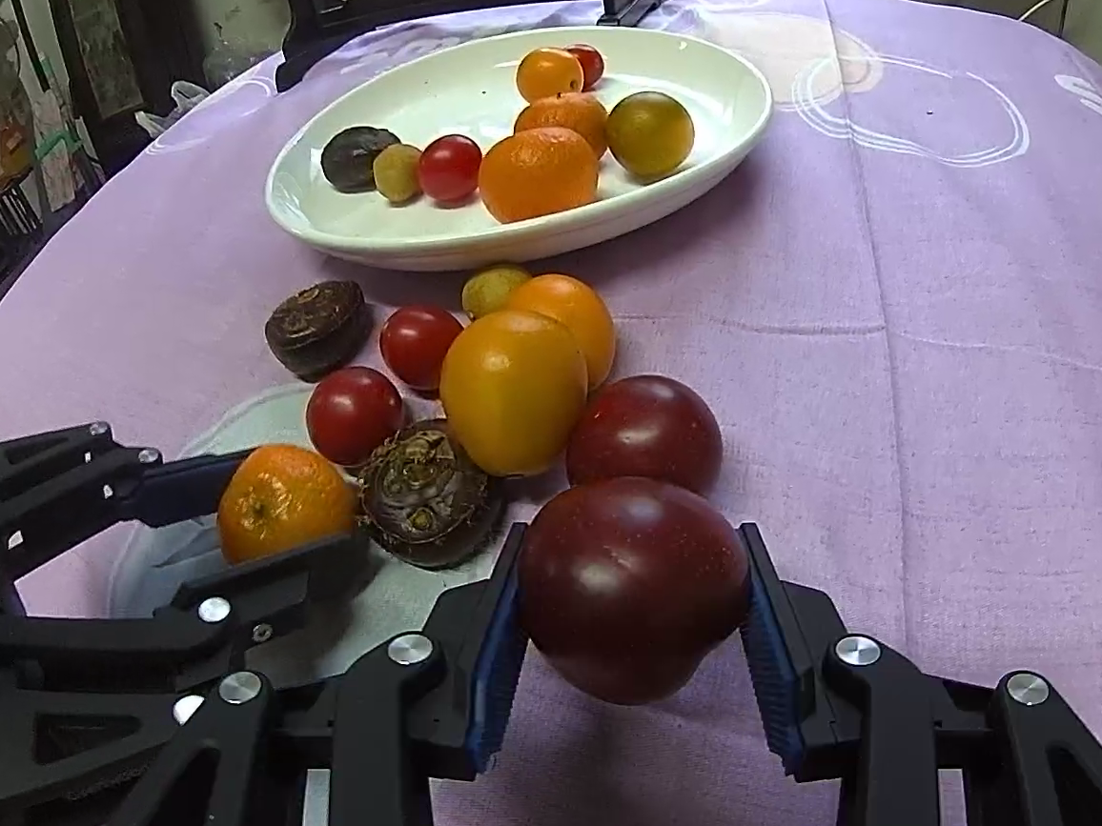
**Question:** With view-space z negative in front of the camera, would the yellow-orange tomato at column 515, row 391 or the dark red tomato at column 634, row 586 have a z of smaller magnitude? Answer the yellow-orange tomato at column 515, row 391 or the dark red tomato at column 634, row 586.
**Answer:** the dark red tomato

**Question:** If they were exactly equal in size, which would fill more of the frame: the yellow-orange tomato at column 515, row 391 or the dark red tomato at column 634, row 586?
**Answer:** the dark red tomato

